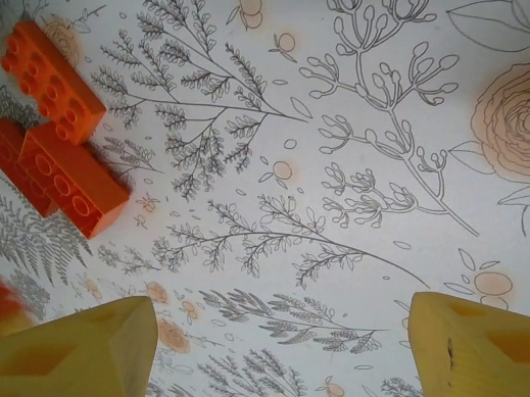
**Question:** Stitching this image onto the right end of a panorama, would the orange lego brick at <46, 77> sit nearer the stitch line than the far edge?
**Answer:** yes

**Question:** Is the orange lego brick at <46, 77> less or more of a hazard to an arm working on the left side of the view than to one on the right?
**Answer:** more

